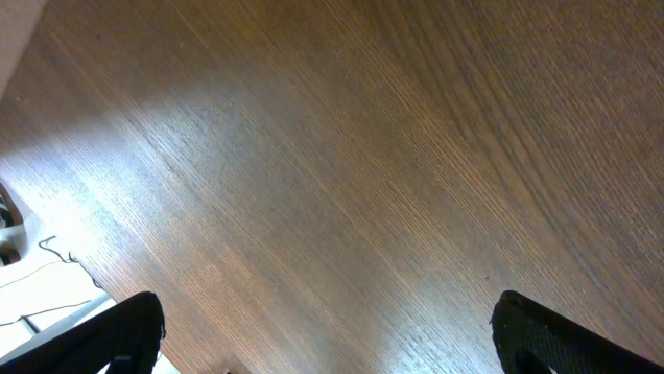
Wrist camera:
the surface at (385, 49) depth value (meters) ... 0.217
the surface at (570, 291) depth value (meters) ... 0.230
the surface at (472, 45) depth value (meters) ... 0.204
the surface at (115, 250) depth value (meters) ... 0.339
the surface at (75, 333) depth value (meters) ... 0.068
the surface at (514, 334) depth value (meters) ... 0.085
